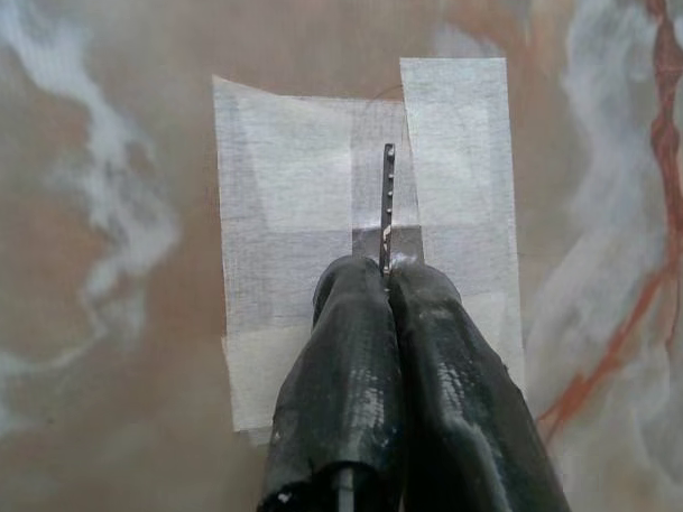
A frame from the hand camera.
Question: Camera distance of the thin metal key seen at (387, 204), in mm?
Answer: 127 mm

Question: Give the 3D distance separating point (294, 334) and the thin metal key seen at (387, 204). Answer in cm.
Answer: 4.4 cm

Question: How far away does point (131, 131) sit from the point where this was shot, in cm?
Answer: 10.4 cm

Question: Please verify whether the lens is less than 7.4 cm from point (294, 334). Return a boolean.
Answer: False

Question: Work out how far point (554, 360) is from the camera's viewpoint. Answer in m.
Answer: 0.162 m

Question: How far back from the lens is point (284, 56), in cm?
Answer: 11.1 cm

